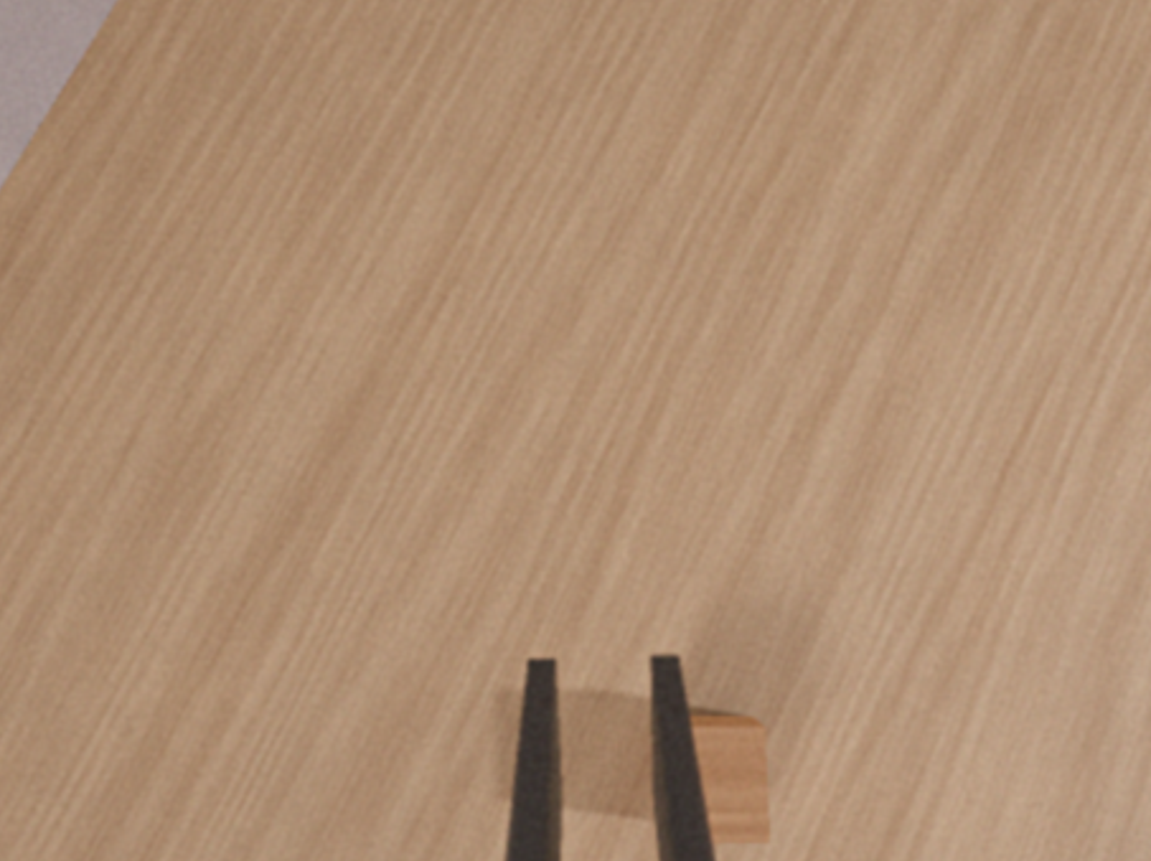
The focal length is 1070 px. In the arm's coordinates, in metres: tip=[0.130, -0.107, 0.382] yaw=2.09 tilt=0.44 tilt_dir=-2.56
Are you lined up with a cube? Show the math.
Cube: at (735, 778)
Spot straight below the gripper: (626, 645)
Error right in the image ~ 0.036 m
Error up in the image ~ -0.044 m
Image right, in the arm's axes = (cos(yaw), sin(yaw)) = (cos(2.09), sin(2.09)) = (-0.496, 0.868)
Image up, in the arm's axes = (-sin(yaw), cos(yaw)) = (-0.868, -0.496)
Move = error right * image right + error up * image up = 0.036 * (-0.496, 0.868) + (-0.044) * (-0.868, -0.496) = (0.020, 0.053) m
Target = tip + move = (0.130, -0.107) + (0.020, 0.053) = (0.150, -0.054) m
Distance to move = sqrt(0.020**2 + 0.053**2) = 0.057 m
Lined up (within 0.02 m)? 0.057 >= 0.02, so no
